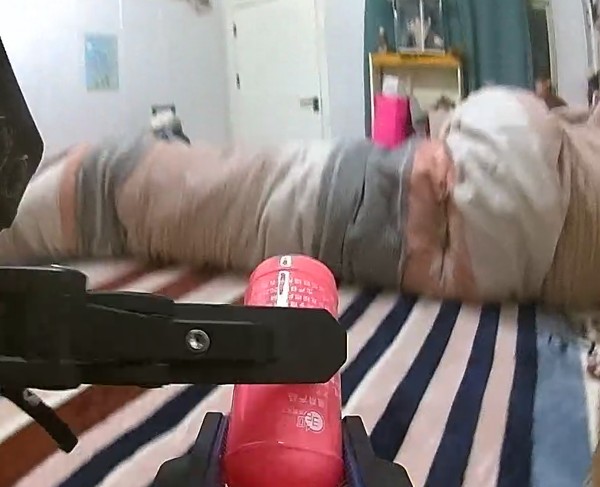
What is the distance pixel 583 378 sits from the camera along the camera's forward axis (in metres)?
0.417

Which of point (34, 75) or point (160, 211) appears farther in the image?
point (34, 75)

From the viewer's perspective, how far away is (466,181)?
583 mm

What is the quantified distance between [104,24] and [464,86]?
96.57 inches

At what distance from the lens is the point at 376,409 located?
39.3cm

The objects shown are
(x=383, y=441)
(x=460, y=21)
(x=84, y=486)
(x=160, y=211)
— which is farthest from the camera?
(x=460, y=21)

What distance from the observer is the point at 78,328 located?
0.058 metres

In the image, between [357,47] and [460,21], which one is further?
[357,47]

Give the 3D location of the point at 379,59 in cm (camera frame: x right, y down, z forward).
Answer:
(54.6, -128.5, 266.3)

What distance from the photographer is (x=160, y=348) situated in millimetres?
75

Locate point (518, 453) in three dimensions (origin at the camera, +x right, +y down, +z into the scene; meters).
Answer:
(0.208, 0.183, 0.313)

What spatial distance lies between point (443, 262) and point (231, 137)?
3.256 m

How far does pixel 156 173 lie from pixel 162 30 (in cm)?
265.4

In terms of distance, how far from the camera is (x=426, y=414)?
0.382 metres

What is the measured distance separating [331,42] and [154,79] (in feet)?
4.504

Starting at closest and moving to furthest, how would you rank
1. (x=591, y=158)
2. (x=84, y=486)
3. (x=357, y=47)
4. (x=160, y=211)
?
(x=84, y=486)
(x=591, y=158)
(x=160, y=211)
(x=357, y=47)

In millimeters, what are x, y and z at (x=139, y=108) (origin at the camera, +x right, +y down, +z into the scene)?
(-1117, -1005, 2740)

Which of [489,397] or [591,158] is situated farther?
[591,158]

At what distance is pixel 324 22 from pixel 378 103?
3.203ft

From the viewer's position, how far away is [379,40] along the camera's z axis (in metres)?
2.720

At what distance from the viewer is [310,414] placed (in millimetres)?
96

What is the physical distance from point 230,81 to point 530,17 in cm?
253.1

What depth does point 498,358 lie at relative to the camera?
0.482 metres
